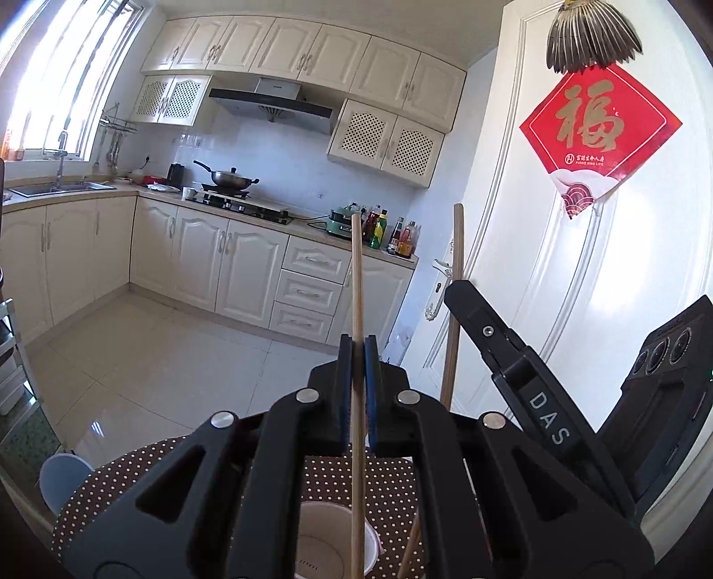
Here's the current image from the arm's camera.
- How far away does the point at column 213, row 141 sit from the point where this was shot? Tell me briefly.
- The depth is 1.83m.
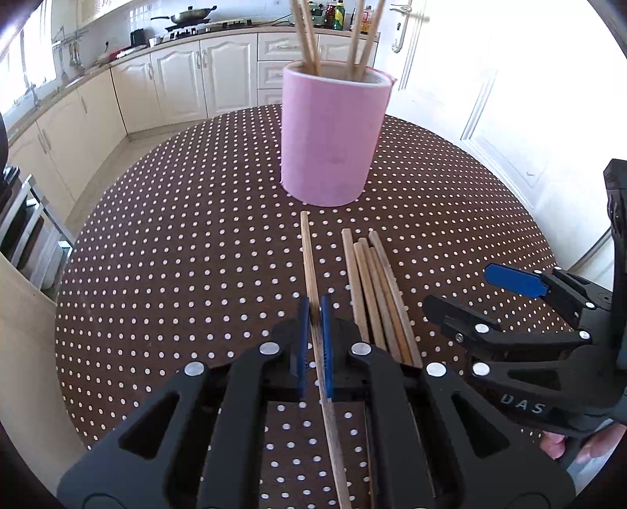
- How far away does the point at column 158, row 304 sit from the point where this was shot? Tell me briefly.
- The depth is 0.15m.
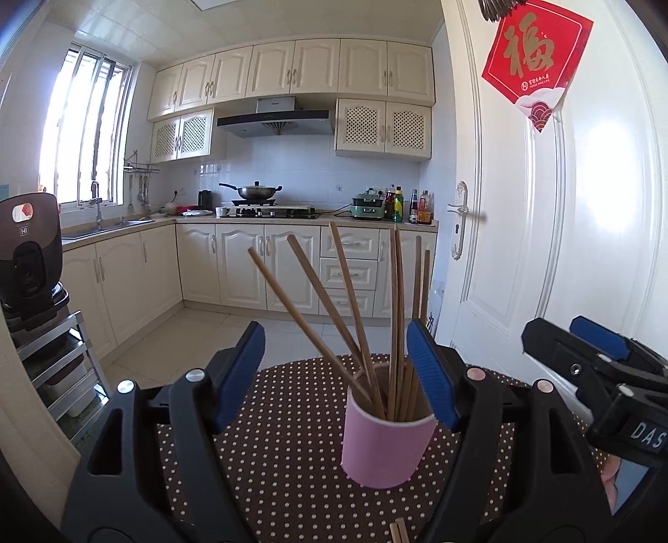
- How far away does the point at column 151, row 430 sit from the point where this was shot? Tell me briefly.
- The depth is 0.05m.
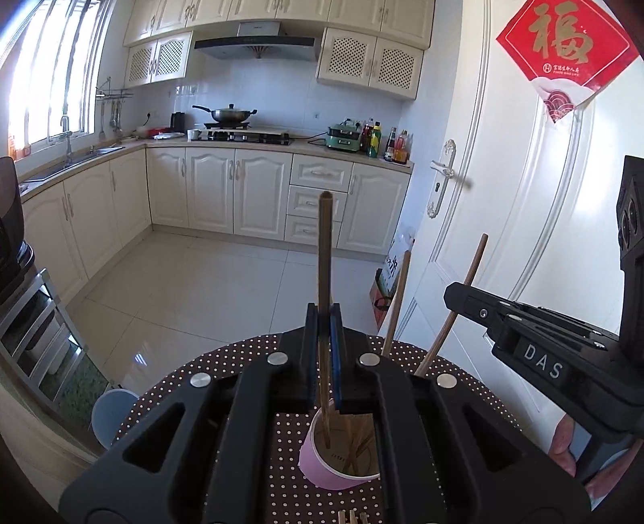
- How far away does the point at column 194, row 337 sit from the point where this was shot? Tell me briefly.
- The depth is 1.06m.
